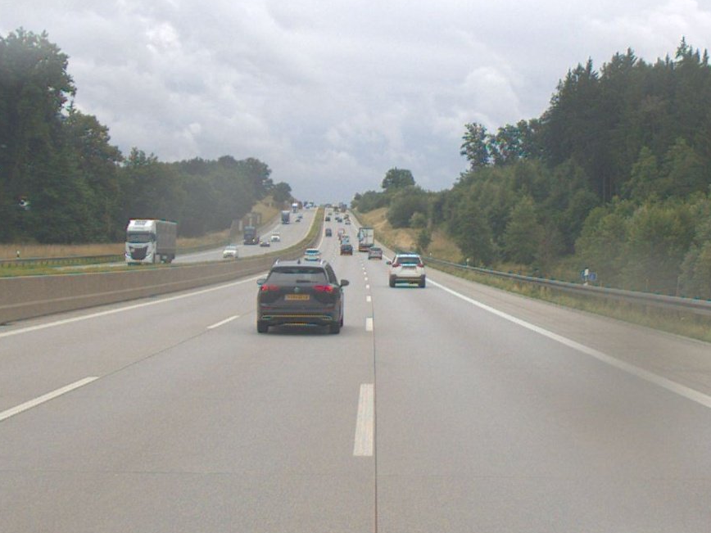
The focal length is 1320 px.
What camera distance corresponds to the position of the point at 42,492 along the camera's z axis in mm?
8710

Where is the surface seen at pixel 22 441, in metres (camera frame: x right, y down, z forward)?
(-2.77, 1.39, 11.09)

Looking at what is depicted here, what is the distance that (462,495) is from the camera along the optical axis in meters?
8.65

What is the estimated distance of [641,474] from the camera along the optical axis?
964cm

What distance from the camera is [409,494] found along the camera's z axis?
880 centimetres

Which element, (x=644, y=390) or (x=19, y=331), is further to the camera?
(x=19, y=331)

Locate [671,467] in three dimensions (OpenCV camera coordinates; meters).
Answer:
(2.39, 1.45, 9.95)

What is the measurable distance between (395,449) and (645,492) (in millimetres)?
2523

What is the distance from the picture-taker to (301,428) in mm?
12105

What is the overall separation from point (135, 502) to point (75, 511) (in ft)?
1.35

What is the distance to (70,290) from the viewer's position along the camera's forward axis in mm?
37471

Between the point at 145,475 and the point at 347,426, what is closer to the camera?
the point at 145,475

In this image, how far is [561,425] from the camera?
40.9 ft

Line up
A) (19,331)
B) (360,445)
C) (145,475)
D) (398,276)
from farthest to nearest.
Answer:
(398,276)
(19,331)
(360,445)
(145,475)

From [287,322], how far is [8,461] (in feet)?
48.4

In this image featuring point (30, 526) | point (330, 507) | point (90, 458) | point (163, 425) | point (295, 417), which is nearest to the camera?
point (30, 526)

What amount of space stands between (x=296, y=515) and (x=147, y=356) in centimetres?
1303

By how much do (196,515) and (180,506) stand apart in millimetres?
294

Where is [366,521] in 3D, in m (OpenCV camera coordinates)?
(0.06, 1.43, 7.77)

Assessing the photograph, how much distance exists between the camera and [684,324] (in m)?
29.5

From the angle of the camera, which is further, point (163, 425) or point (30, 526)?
point (163, 425)

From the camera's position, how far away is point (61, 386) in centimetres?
1590

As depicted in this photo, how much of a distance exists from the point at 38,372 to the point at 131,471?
27.3 feet
